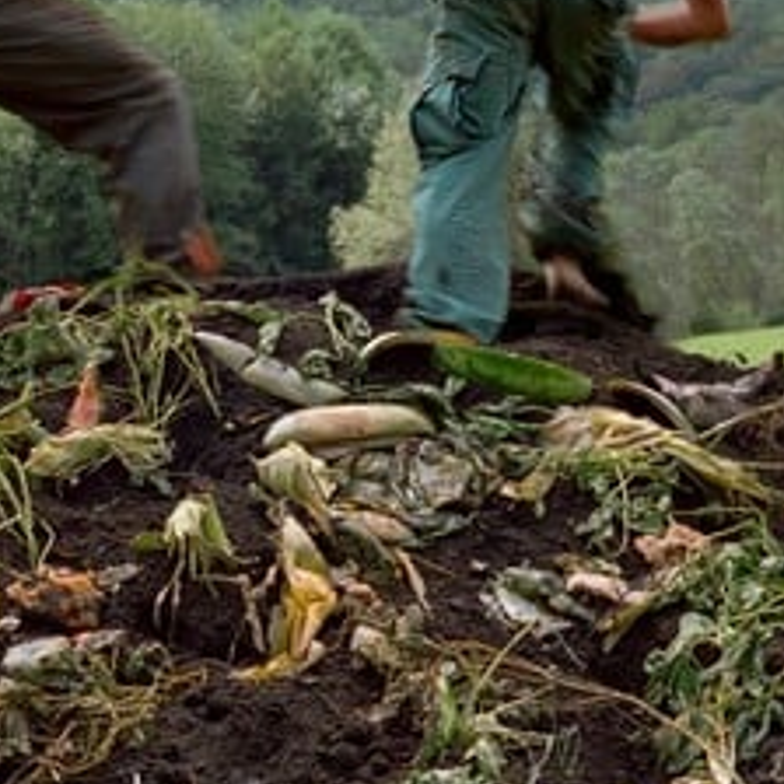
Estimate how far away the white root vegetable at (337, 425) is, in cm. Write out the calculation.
Edges: (262, 440), (432, 423)
Physical span ~ 35.1 cm
Span in the image = sqrt((432 - 262)**2 + (440 - 423)**2) = 171 px
Focal length ~ 2610 px
Distance = focal length * physical span / span in the image = 2610 * 35.1 / 171 = 535.7 cm
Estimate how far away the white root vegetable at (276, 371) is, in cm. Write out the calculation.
Edges: (193, 334), (339, 401)
Physical span ~ 34.3 cm
Span in the image = sqrt((339 - 193)**2 + (401 - 334)**2) = 161 px
Distance = focal length * physical span / span in the image = 2610 * 34.3 / 161 = 556.0 cm
